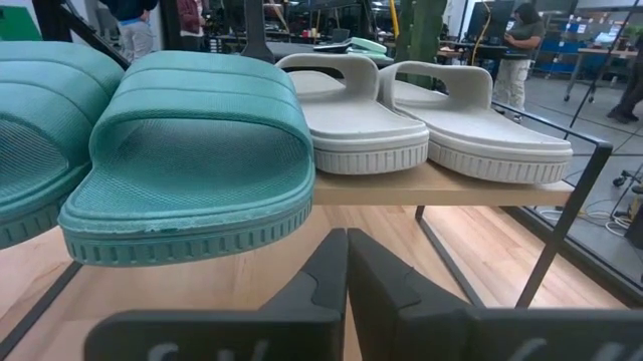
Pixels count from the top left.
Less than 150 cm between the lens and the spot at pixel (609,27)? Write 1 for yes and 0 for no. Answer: 0
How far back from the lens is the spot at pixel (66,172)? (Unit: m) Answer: 0.141 m from the camera.
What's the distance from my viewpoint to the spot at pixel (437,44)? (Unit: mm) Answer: The spot at pixel (437,44) sits about 490 mm away.
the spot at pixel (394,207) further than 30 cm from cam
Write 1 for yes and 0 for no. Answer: 1
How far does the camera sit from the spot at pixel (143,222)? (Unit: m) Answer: Looks like 0.094 m.
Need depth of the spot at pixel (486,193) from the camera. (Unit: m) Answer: I'd estimate 0.206 m.
